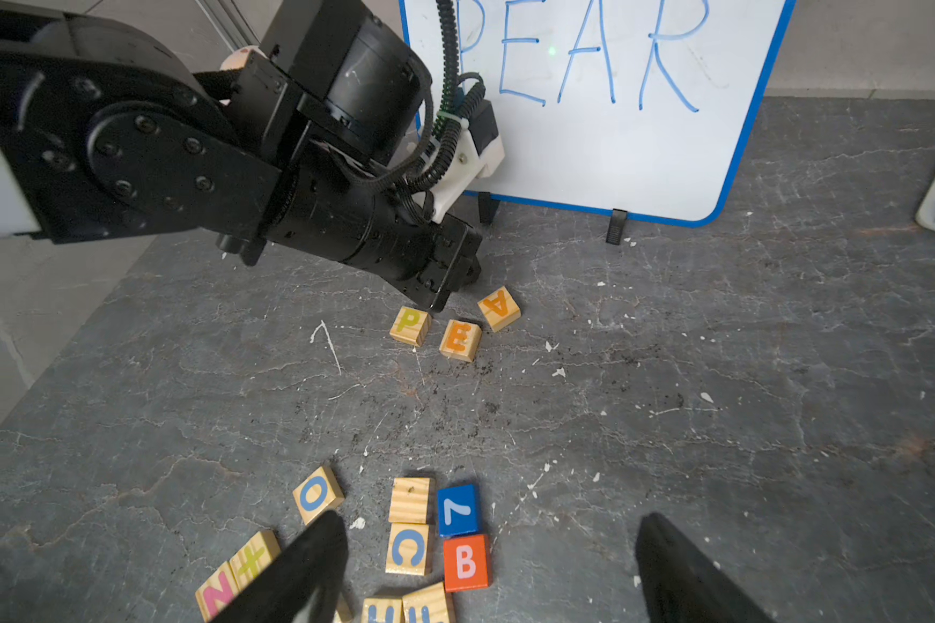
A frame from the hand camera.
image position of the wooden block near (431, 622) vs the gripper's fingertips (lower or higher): lower
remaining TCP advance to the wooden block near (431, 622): 66 mm
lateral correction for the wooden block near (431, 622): left
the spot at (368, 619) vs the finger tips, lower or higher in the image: lower
